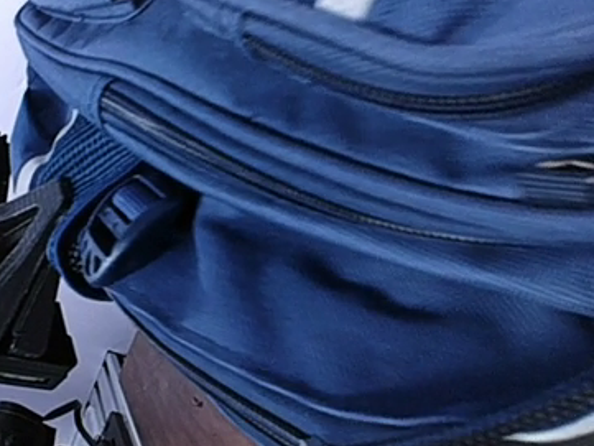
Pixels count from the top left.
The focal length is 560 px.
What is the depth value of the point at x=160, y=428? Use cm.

about 41.7 cm

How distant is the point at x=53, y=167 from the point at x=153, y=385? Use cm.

about 29.4 cm

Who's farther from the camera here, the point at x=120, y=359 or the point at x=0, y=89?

the point at x=120, y=359

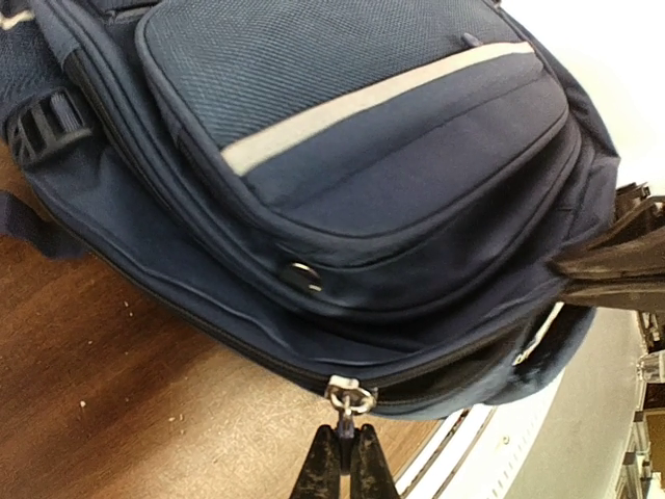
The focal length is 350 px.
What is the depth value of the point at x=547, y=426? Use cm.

about 32.0 cm

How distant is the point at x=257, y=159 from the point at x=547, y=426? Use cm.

about 40.5 cm

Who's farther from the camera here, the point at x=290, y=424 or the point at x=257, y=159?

the point at x=290, y=424

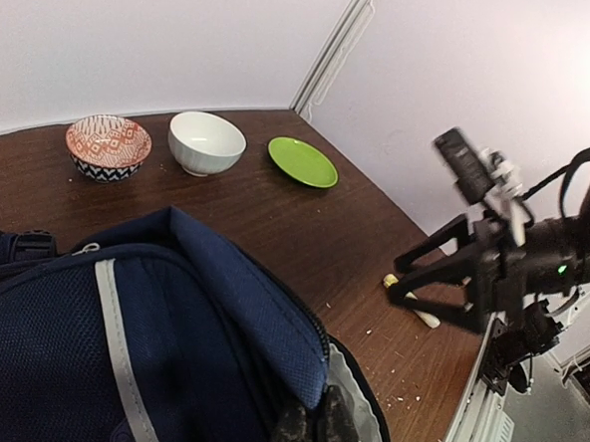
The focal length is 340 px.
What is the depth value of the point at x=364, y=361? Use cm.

about 39.4 cm

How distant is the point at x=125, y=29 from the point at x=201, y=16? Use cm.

about 14.3 cm

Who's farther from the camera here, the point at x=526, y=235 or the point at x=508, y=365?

the point at x=508, y=365

